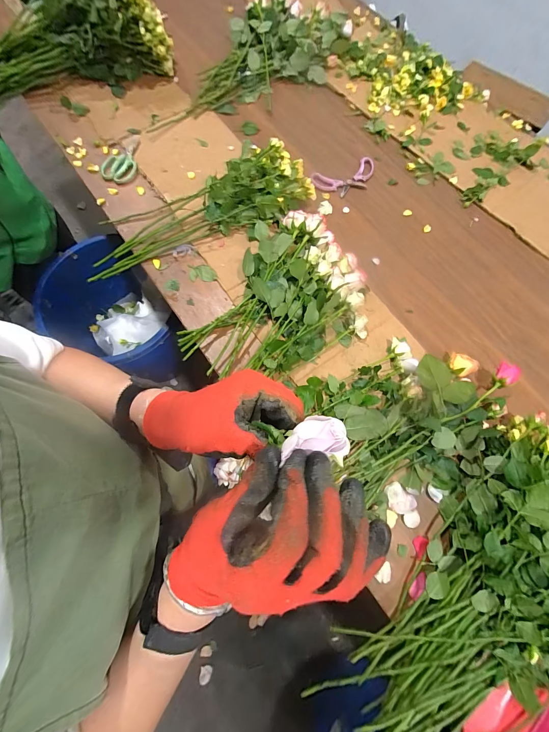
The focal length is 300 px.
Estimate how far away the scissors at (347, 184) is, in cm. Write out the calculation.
Edges: (314, 188), (374, 168)
Actual size across the line of sight ≈ 18.0 cm
Size in pixels = sqrt((374 - 314)^2 + (188 - 168)^2) = 63 px
Distance = focal length * actual size / size in pixels = 300 * 18.0 / 63 = 85.7 cm
